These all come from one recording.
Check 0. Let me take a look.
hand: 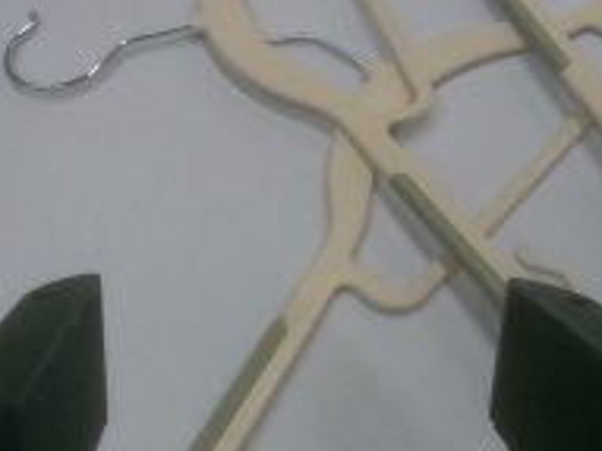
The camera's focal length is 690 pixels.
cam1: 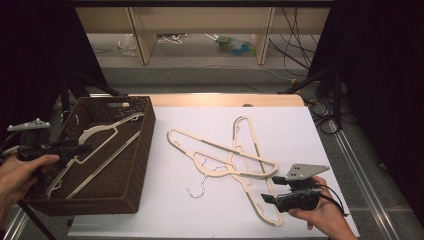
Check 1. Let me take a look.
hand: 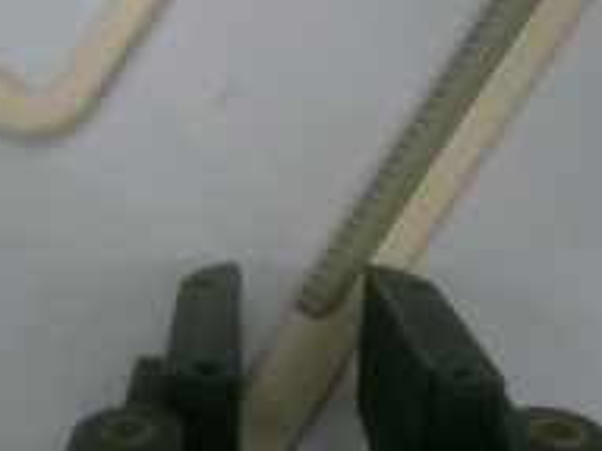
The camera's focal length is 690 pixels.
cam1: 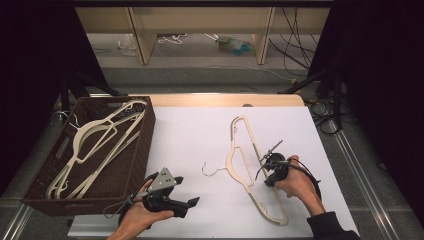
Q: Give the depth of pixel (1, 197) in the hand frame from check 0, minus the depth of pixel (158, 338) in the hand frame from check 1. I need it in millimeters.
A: 131 mm
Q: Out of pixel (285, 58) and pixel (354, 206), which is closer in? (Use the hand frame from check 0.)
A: Pixel (354, 206)
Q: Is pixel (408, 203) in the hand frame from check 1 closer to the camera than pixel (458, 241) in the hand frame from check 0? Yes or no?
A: Yes
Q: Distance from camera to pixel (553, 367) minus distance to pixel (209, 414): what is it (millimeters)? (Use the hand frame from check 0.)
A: -103 mm
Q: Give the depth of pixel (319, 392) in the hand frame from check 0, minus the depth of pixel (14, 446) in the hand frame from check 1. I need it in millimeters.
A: 89 mm
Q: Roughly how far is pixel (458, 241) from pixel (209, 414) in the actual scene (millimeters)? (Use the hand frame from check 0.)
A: 94 mm
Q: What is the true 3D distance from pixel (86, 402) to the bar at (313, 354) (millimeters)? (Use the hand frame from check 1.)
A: 38 mm
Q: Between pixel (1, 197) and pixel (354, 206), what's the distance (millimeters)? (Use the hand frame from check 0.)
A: 126 mm
